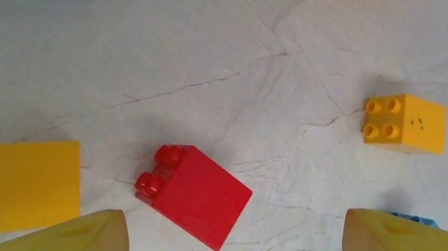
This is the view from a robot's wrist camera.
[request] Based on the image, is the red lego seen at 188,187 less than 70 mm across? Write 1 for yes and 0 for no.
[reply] 1
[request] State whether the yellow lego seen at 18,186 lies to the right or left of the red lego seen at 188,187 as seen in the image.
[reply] Left.
